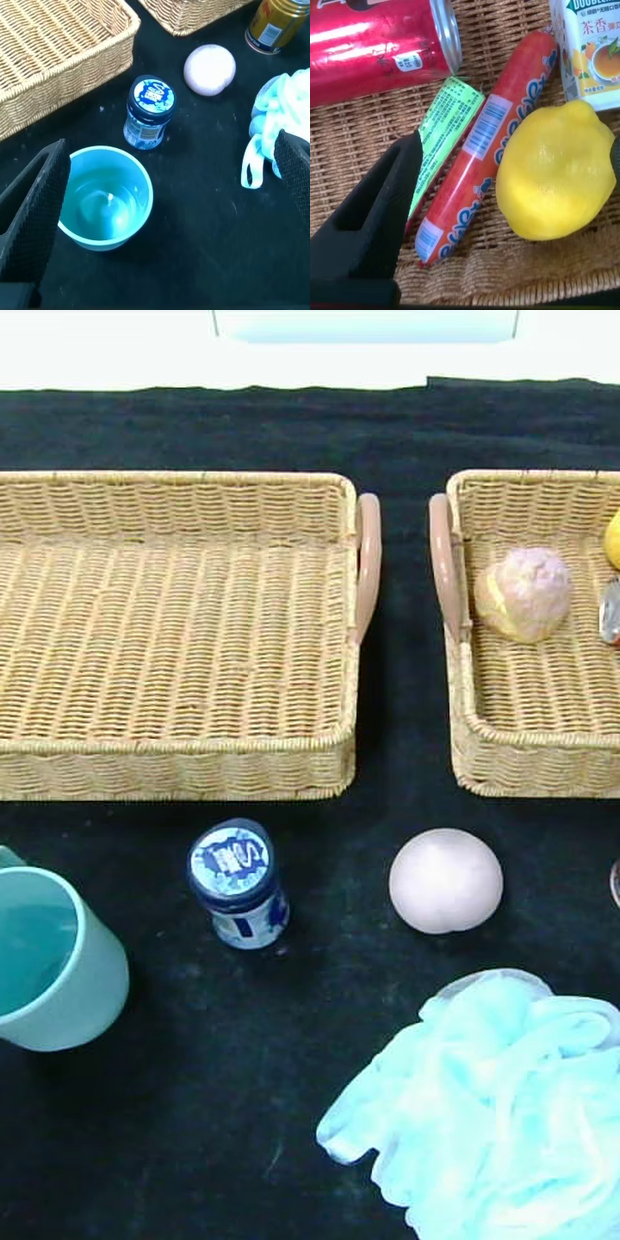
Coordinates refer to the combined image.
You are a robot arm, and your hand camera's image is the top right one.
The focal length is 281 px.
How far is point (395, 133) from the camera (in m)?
0.209
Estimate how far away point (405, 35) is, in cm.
14.9
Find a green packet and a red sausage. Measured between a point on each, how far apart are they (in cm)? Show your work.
Green packet: pixel (443, 120), depth ≈ 18.5 cm
Red sausage: pixel (484, 146), depth ≈ 17.8 cm
Offset in the image plane ≈ 3.2 cm
Depth offset = 18.5 - 17.8 = 0.7 cm
Total distance = √(offset in the image plane² + depth offset²) = √(3.2² + 0.7²) = 3.3 cm
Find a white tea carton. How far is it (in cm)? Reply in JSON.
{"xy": [599, 52], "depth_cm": 16.2}
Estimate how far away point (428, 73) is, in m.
0.164
